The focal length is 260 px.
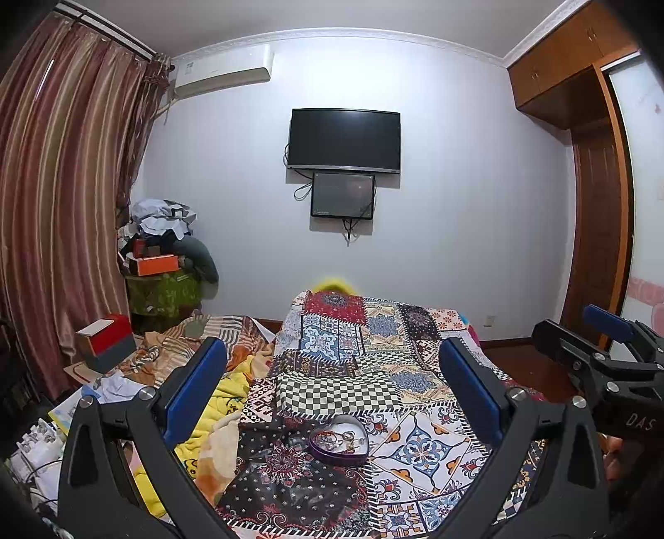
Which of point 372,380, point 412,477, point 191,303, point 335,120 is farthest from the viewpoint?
point 191,303

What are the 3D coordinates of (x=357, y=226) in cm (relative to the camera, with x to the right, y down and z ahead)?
(16.2, -27.2, 167.7)

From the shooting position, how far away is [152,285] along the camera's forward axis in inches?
52.23

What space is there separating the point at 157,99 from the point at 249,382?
2342 millimetres

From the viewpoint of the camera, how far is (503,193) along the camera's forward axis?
157.3 centimetres

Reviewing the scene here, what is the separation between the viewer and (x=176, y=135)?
1.600 meters

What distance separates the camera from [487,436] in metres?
0.063

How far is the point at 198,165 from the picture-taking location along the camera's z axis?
5.372 feet

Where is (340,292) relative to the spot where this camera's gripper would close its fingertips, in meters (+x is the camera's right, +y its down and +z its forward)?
(0.048, 0.136, 1.616)

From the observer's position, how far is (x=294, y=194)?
65.24 inches

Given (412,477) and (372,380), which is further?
(372,380)

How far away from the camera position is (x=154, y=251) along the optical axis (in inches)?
51.84

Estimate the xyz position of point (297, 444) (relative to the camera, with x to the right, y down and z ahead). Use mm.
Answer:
(-61, 305, 360)

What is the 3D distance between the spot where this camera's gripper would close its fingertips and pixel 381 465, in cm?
35.2

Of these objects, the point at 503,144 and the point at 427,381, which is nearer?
the point at 427,381

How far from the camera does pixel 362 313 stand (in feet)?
3.239

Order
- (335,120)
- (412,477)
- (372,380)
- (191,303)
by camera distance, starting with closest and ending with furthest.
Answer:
1. (412,477)
2. (372,380)
3. (335,120)
4. (191,303)

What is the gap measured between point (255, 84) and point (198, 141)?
24.46 inches

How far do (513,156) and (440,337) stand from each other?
65.45 inches

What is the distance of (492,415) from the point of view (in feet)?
0.210

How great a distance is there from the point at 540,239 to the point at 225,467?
2.397 meters

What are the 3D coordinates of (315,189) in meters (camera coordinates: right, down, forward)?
(-0.115, -0.494, 1.576)

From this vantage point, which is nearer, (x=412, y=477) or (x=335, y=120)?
(x=412, y=477)

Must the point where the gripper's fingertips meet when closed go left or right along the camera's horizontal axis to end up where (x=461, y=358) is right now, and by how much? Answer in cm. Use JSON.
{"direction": "right", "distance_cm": 5.5}

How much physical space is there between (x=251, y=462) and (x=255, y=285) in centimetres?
155.4

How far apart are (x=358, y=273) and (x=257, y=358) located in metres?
1.103

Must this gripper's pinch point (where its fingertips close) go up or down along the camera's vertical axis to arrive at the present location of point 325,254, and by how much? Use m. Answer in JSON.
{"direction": "up", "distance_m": 0.118}
